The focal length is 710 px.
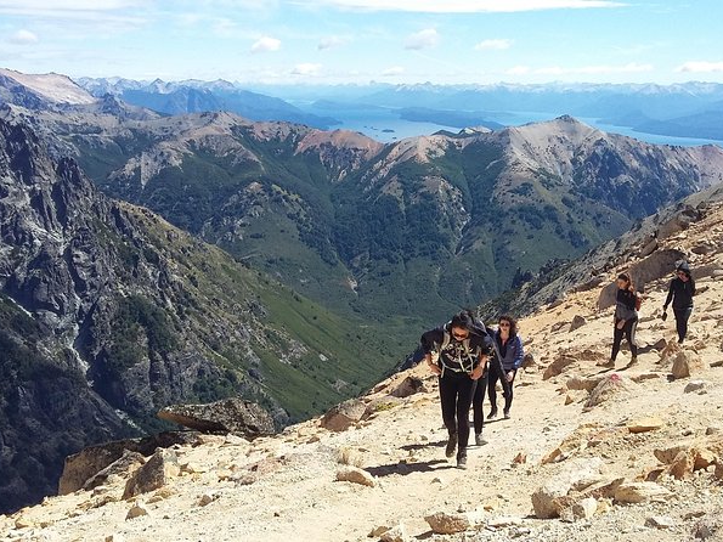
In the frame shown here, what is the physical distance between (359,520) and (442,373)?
4137mm

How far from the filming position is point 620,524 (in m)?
8.89

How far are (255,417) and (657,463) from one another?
60.7 ft

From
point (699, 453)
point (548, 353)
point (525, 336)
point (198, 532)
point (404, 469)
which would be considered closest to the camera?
point (699, 453)

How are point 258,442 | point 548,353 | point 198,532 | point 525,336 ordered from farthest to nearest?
point 525,336, point 548,353, point 258,442, point 198,532

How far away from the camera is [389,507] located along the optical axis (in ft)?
42.4

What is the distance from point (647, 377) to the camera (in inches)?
746

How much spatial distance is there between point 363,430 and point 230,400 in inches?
358

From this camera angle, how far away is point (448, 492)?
13.2 meters

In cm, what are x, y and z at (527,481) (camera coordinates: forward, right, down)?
(1273, 299, 378)

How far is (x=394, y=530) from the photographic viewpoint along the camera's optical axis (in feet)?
35.1

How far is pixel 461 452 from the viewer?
15.0 m

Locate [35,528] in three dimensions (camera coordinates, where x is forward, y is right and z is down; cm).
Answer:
(1630, -737, 582)

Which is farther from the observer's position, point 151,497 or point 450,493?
point 151,497

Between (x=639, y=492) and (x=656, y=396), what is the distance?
302 inches

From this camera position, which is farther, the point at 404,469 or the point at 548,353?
the point at 548,353

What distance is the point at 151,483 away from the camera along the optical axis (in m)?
18.1

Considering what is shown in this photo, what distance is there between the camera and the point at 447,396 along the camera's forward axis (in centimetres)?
1560

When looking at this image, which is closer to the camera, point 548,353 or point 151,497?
point 151,497

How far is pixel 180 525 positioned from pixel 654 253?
105 feet

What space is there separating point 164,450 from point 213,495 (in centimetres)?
666

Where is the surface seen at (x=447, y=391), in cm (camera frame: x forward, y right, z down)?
(1554, 189, 264)

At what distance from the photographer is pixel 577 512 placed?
974 centimetres
